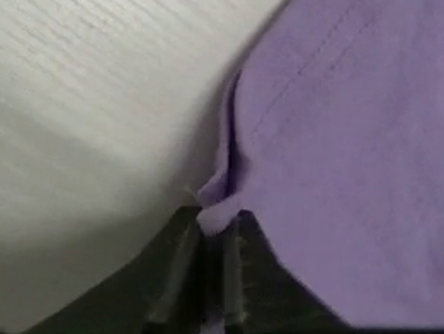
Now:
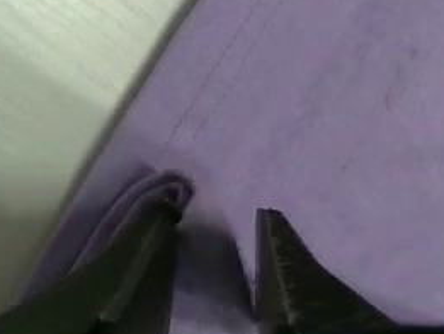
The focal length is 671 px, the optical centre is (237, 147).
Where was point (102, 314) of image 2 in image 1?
on the gripper
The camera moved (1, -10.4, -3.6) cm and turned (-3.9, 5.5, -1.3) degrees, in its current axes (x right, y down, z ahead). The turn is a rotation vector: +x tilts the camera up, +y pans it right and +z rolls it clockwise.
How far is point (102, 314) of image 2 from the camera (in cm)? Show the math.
Same point in image 1: it moves with the camera, so can't triangulate
Estimated depth ≈ 9.1 cm
